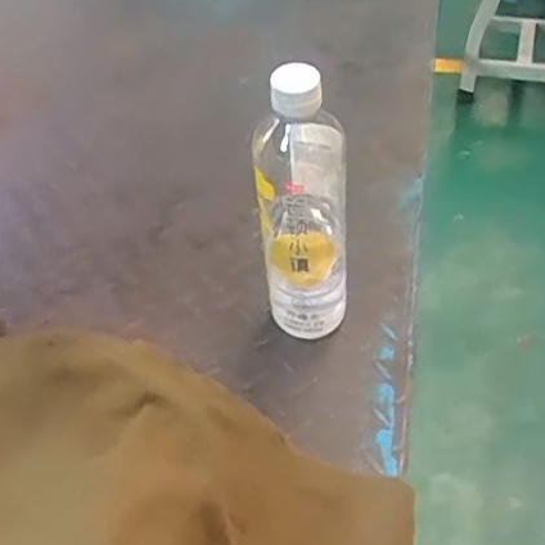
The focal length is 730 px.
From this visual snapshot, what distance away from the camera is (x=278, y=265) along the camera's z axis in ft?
1.717

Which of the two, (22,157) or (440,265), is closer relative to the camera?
(22,157)

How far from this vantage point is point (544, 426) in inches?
52.47

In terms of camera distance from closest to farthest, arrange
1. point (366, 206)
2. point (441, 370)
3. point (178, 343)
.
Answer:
point (178, 343) < point (366, 206) < point (441, 370)

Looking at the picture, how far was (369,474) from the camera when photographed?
48.2 cm

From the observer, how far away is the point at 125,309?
24.04 inches

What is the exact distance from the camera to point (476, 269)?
5.195 ft

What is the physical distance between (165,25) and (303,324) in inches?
22.95

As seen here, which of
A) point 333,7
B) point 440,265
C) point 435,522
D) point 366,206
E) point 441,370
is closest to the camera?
point 366,206

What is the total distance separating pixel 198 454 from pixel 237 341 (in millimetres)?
203

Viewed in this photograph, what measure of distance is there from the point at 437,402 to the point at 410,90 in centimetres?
68.0

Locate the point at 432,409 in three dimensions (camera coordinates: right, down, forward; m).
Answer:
(0.285, 0.244, 1.281)

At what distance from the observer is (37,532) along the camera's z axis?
1.060 ft

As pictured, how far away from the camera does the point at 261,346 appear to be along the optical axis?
57.2 cm

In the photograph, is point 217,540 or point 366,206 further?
point 366,206

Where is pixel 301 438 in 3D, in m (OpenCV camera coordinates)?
(0.020, 0.116, 0.504)

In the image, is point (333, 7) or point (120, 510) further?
point (333, 7)

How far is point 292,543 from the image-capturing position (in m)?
0.423

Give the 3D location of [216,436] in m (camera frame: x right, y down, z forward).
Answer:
(-0.031, 0.090, 0.396)

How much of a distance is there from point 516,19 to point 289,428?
2077 millimetres

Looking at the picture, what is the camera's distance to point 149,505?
0.329 m

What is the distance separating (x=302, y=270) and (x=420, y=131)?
0.312 metres

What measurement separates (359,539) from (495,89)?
186.4 centimetres
